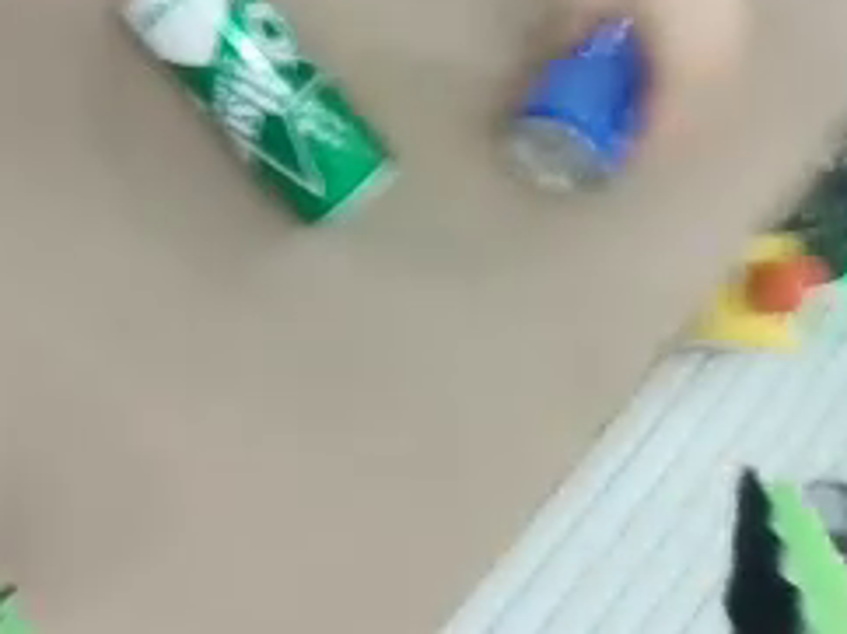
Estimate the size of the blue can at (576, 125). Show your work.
Actual span ≈ 9.2 cm
Endpoints: (545, 188), (628, 22)
Span in pixels = √((628 - 545)² + (188 - 22)²) = 186 px
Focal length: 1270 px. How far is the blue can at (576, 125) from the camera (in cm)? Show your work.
Distance from the camera = focal length · actual span / span in pixels = 1270 · 9.2 / 186 = 62.8 cm
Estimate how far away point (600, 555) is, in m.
0.779
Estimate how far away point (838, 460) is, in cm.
87.0
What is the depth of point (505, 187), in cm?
62.2
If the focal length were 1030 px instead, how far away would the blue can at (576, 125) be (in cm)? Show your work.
Distance from the camera = focal length · actual span / span in pixels = 1030 · 9.2 / 186 = 50.9 cm
